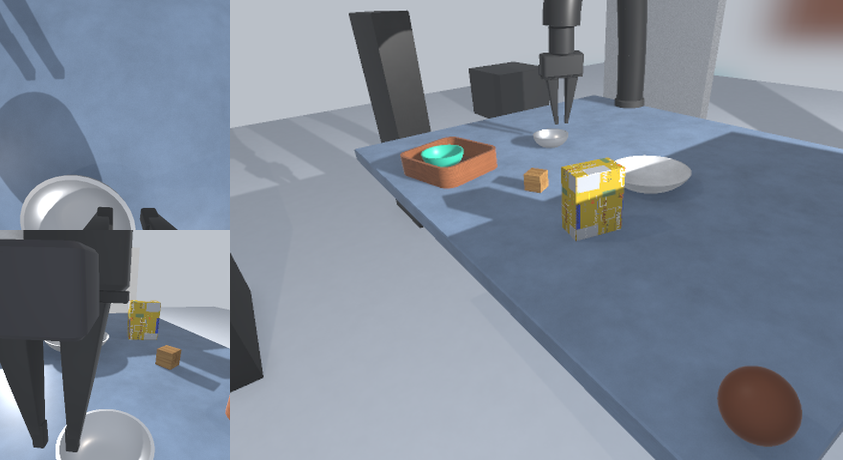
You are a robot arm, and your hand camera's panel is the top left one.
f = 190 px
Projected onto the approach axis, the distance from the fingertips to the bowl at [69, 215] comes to 0.037 m.
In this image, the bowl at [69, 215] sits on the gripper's left.
